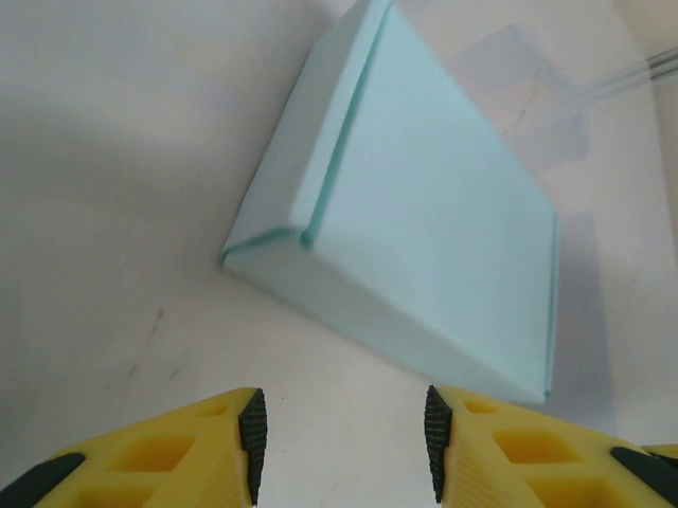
is the camera less than 20 centimeters away from the point at (564, 43)
no

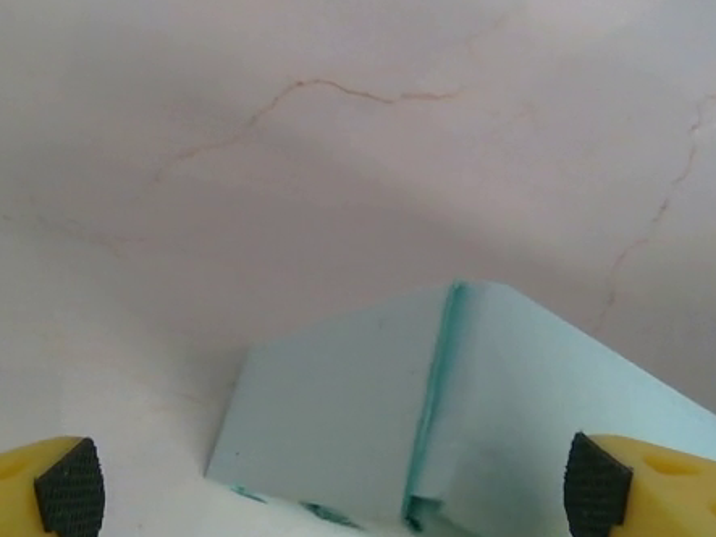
is the camera less than 40 centimeters away from the point at (508, 191)
yes

